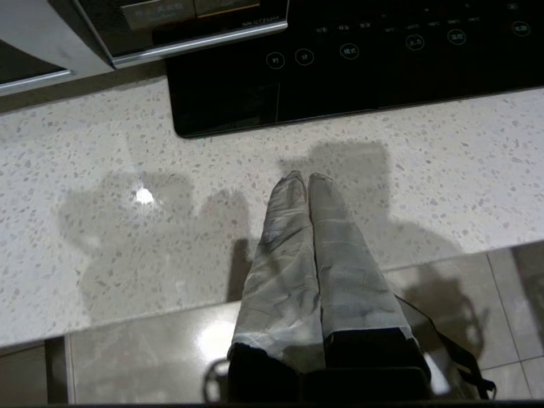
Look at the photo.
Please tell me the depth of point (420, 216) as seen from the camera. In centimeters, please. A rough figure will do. Close to 22 centimeters.
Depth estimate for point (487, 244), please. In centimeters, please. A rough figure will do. The camera is 22 centimeters from point (487, 244).
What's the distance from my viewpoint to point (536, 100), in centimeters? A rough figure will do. The depth is 25 centimeters.
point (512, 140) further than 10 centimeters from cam yes
